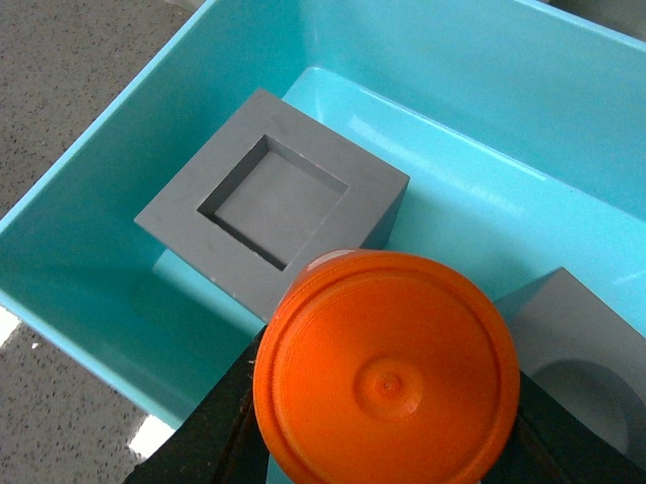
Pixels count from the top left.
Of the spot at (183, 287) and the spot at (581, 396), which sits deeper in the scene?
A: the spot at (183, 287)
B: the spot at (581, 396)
A
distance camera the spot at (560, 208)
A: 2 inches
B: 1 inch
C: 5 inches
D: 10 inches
D
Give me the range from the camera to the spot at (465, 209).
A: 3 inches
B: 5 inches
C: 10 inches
C
